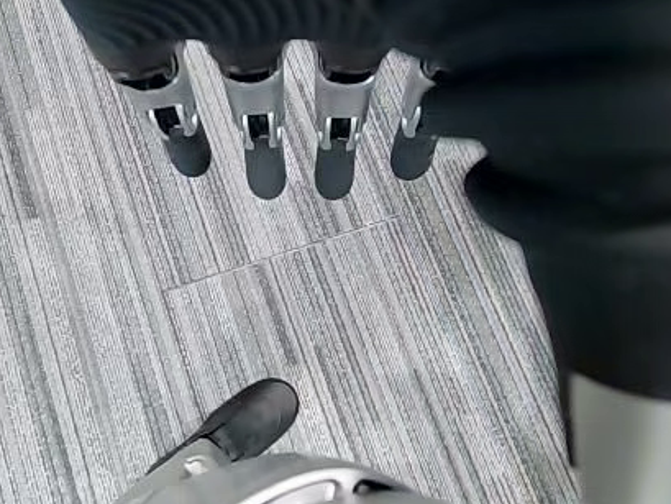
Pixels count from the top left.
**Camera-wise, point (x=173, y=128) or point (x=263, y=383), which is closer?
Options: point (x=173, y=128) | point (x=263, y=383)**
point (x=173, y=128)

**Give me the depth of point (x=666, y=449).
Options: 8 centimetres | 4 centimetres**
8 centimetres

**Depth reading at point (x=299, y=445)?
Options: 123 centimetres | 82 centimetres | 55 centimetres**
55 centimetres

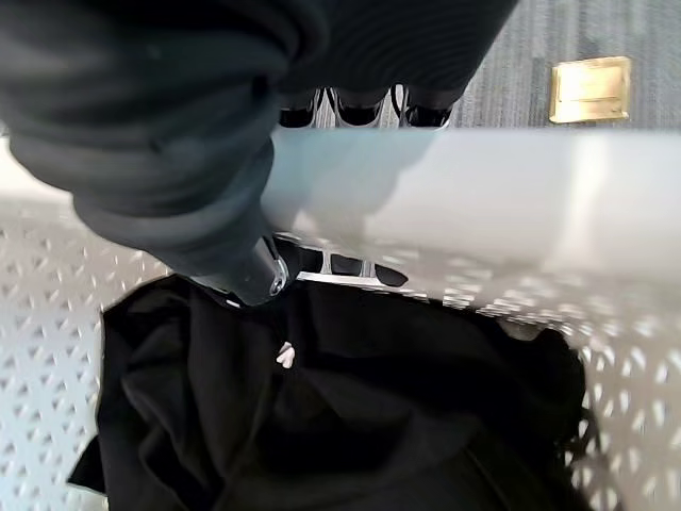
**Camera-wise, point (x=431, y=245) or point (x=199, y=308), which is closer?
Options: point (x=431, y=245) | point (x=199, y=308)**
point (x=431, y=245)

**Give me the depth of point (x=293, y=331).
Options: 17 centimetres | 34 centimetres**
17 centimetres

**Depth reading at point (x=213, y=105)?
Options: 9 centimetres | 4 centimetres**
4 centimetres

